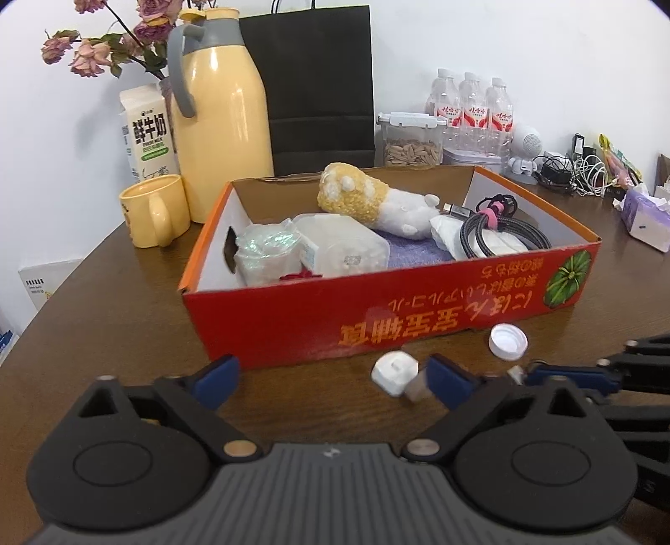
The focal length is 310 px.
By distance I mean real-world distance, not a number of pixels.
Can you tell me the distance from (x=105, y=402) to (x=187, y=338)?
16.5 cm

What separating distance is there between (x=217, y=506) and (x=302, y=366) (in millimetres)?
165

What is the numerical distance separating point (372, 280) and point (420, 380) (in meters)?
0.069

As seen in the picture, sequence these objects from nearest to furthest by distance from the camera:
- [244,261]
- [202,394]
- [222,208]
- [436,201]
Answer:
1. [202,394]
2. [244,261]
3. [222,208]
4. [436,201]

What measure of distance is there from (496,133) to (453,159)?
0.153 meters

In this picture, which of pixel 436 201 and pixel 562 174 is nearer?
pixel 436 201

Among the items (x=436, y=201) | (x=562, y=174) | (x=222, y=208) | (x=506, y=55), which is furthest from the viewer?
(x=562, y=174)

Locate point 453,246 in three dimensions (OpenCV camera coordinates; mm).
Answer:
(103, -29, 253)

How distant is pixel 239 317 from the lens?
17.0 cm

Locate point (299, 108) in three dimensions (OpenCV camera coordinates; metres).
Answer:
(-0.056, -0.285, 0.464)

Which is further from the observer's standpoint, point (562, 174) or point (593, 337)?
point (562, 174)

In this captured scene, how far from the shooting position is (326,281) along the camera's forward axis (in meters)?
0.165

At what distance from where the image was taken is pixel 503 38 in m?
0.450

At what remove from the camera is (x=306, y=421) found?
6.66 inches

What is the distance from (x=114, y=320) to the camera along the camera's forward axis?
0.249m

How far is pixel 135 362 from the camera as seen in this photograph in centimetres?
20.7

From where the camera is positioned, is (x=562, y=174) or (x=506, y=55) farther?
(x=562, y=174)

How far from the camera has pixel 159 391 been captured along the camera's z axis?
84mm

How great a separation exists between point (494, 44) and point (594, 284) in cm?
55.2

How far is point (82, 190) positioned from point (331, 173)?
736 millimetres

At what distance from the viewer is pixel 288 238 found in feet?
0.821

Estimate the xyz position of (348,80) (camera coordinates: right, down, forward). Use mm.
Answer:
(26, -323, 433)

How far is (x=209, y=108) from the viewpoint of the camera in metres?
0.326
